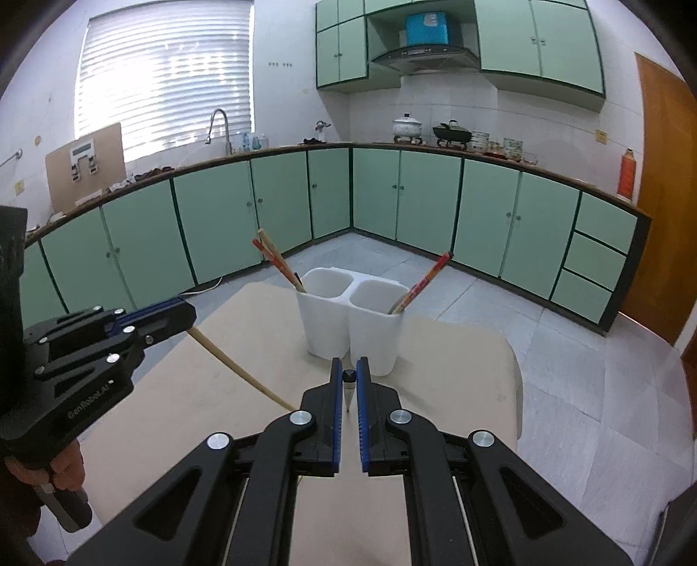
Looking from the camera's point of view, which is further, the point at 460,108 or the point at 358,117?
the point at 358,117

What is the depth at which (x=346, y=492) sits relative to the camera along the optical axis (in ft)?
0.77

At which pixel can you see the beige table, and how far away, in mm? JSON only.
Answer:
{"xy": [457, 370], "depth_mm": 376}

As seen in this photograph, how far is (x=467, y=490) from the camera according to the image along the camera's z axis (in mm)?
57

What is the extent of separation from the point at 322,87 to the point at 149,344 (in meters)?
2.67

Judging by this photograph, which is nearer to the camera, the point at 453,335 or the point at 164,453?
the point at 164,453

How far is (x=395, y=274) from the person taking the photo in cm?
166.8

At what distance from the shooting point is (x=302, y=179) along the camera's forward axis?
5.665 feet

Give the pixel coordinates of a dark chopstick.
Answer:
[349,390]

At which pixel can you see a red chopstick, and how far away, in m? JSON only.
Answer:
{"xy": [420, 283], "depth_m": 0.268}

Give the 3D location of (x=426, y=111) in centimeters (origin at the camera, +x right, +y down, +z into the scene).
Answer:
(66.3, -158.1, 181.6)

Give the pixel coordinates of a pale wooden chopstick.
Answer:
(238,370)

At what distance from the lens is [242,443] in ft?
0.23

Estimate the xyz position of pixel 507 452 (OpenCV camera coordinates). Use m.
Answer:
(0.046, 0.045, 0.058)

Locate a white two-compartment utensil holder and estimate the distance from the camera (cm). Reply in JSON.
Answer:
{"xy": [349, 327], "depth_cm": 35.4}

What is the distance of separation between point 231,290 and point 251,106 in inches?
59.37

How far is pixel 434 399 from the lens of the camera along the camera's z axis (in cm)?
33.5

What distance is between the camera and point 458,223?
1.57m

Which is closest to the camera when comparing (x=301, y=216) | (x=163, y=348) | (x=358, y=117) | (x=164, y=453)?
(x=164, y=453)

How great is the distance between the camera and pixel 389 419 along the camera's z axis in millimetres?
78

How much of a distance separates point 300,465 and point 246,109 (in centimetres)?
235.0

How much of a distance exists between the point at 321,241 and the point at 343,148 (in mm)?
784
